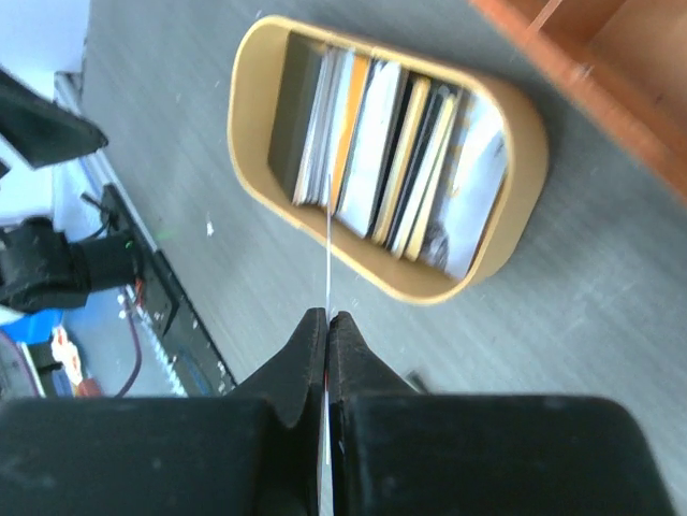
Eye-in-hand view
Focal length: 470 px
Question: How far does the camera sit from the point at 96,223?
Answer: 63.2 cm.

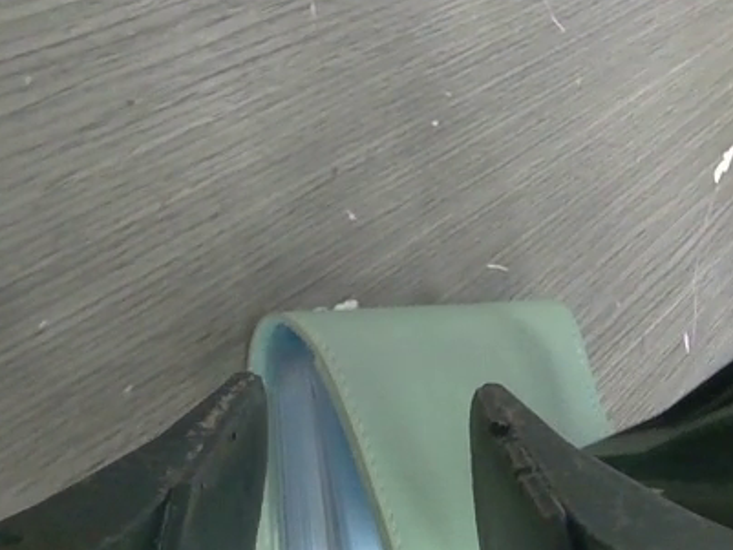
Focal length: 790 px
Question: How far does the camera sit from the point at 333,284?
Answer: 21.2 cm.

